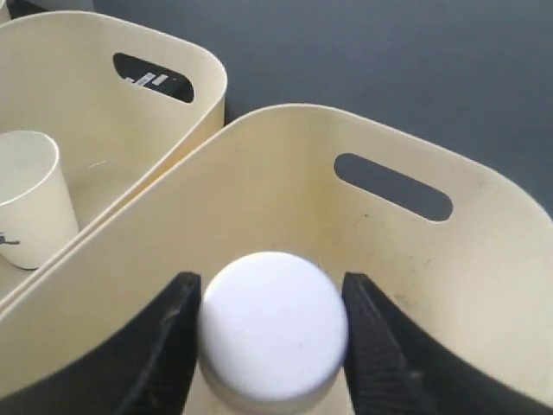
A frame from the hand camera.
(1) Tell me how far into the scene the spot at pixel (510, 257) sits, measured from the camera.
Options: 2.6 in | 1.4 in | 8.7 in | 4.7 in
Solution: 8.7 in
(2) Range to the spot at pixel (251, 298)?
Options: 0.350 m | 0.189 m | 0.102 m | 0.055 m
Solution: 0.102 m
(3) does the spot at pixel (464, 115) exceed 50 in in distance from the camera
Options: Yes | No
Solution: No
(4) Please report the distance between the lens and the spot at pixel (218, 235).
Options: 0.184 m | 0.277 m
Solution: 0.277 m
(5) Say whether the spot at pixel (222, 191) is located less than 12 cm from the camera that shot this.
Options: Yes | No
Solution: No
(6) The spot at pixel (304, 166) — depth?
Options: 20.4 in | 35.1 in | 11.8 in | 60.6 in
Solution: 11.8 in
